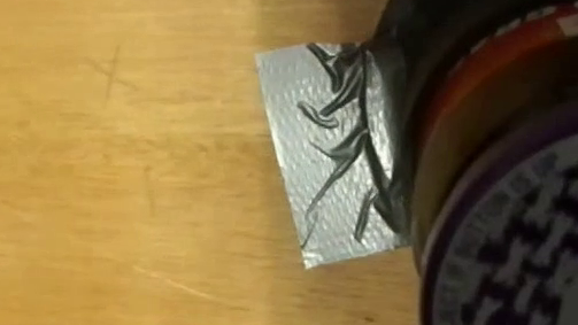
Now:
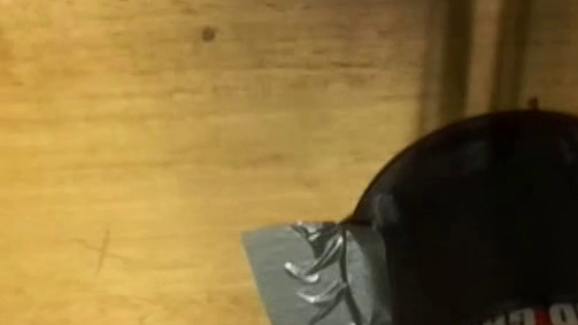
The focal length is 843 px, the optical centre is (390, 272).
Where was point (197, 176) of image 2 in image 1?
out of view
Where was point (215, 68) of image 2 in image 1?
out of view
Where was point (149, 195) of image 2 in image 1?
[161, 3]
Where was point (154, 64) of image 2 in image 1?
out of view
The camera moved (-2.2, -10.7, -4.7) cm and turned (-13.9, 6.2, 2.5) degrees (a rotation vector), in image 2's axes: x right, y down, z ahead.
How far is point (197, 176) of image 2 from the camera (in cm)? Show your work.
Match in image 1: out of view, so can't triangulate
Depth by eye ~ 25.5 cm
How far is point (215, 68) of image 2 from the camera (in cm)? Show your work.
Match in image 1: out of view, so can't triangulate
Depth by eye ~ 23.3 cm
